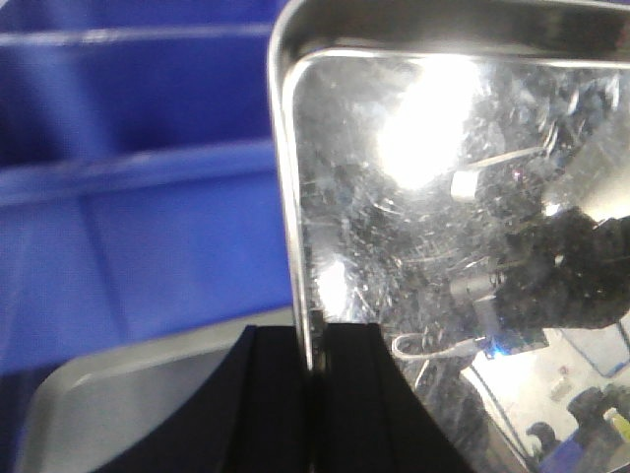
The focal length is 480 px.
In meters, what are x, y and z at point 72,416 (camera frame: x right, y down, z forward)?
(-0.175, 0.153, 0.371)

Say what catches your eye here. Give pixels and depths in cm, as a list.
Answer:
- silver tray [394, 297]: 14.5 cm

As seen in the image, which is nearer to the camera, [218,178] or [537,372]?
[537,372]

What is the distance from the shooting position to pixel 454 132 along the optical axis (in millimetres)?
150

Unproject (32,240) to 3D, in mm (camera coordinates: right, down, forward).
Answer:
(-182, 18, 329)

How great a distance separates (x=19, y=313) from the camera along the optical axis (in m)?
0.355

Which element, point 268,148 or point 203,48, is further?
point 203,48

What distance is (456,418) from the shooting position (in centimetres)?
15.7

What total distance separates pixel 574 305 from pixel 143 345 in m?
0.342

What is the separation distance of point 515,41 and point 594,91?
40mm

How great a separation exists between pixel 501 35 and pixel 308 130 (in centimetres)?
6.7

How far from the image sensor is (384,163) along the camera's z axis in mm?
142

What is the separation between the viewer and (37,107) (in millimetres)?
398

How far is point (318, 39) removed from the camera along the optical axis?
0.133 metres

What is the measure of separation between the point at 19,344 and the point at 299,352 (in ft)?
1.160

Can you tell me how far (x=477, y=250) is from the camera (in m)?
0.155

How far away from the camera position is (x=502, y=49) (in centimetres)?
15.1

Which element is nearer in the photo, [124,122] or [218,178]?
[218,178]
